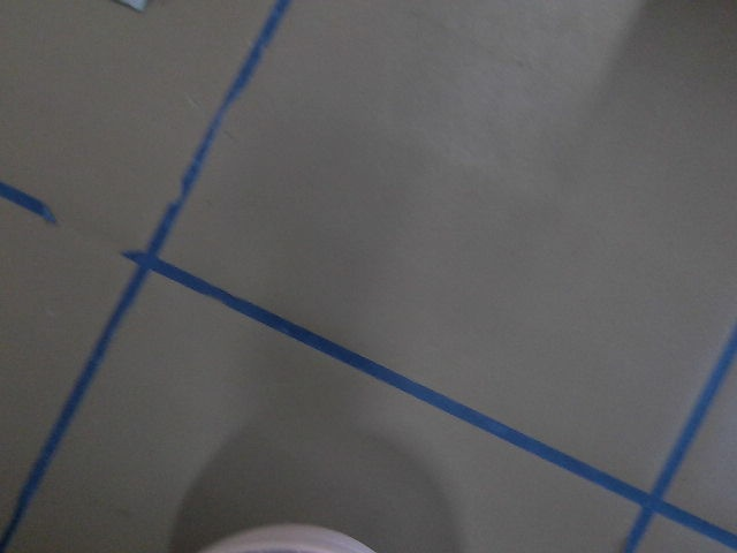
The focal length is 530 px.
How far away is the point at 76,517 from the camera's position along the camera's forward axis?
0.39 m

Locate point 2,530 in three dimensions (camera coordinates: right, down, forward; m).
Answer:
(-0.268, 0.187, 0.385)

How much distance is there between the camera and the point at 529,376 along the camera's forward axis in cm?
38.0

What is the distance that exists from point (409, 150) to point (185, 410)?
9.73 inches

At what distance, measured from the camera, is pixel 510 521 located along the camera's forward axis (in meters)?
0.38

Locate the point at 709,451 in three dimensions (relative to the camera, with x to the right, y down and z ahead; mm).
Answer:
(242, 125, 377)

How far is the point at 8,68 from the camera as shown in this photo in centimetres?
38.8

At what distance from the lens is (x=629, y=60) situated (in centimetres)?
38.0

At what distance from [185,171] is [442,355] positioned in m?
0.23

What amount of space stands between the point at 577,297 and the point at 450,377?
0.350 ft

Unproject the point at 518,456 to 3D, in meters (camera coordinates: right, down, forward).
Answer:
(0.106, 0.130, 0.380)

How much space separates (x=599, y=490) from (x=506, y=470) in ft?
0.22

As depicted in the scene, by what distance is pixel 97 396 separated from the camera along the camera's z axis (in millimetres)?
385

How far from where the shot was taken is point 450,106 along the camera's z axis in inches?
15.04

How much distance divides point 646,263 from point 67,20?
0.46 metres

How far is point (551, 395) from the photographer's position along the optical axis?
1.245 feet

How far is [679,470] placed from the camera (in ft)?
1.24

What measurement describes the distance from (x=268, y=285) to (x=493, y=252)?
0.16 metres
